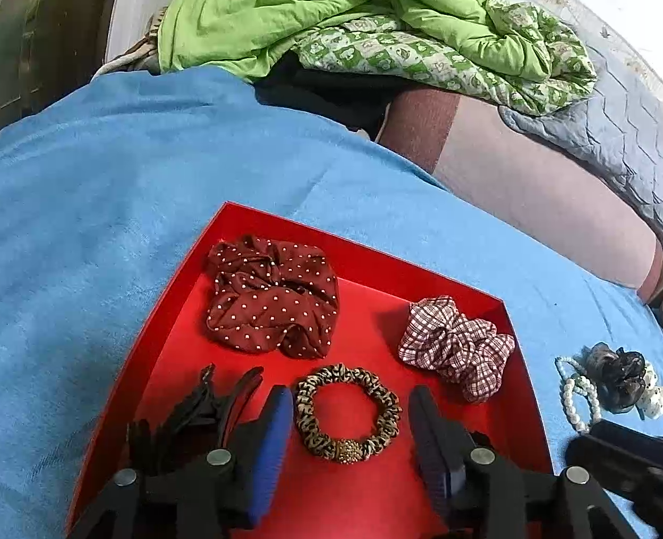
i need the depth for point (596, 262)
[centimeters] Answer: The range from the camera to point (596, 262) is 54.8 centimeters.
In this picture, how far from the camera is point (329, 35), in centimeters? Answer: From where the picture was taken, point (329, 35) is about 47.5 centimeters away.
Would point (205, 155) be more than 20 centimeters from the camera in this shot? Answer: Yes
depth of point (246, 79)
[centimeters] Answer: Relative to the camera, point (246, 79) sits at a depth of 48.6 centimeters.
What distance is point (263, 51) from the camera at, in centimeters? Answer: The range from the camera to point (263, 51) is 48.6 centimeters.
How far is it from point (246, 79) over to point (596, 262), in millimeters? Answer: Straight-line distance, point (246, 79) to point (596, 262): 788 millimeters.
